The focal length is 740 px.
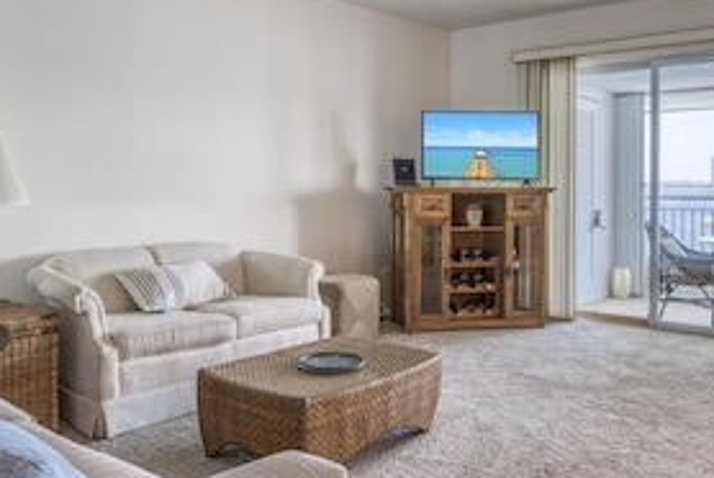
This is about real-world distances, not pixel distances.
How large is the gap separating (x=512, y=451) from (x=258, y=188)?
2.59 m

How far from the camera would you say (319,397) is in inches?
103

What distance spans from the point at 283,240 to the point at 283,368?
7.45 feet

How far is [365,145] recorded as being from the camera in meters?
5.78

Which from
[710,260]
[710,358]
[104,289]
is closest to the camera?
[104,289]

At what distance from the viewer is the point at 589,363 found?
4526mm

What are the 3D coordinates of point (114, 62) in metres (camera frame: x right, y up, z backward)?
(-1.35, 0.99, -4.04)

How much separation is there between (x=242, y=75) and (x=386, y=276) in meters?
2.09

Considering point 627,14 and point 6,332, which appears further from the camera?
point 627,14

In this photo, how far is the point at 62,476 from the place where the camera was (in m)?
0.99

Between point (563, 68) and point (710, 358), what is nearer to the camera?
point (710, 358)

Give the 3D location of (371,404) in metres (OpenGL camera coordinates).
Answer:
(0.05, -0.61, -2.82)

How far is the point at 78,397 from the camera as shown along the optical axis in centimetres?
329

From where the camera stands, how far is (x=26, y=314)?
3.19 m

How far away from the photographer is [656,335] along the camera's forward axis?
536 centimetres

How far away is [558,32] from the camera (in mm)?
5856

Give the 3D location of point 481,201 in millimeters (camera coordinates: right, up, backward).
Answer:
(953, 305, -5754)

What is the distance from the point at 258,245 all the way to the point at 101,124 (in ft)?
4.64

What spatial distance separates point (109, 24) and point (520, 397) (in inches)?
116

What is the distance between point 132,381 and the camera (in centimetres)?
327

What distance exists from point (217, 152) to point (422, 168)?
5.67 ft

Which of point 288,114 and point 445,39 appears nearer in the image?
point 288,114

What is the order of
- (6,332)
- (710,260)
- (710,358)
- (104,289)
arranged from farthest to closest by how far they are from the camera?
(710,260) > (710,358) > (104,289) > (6,332)
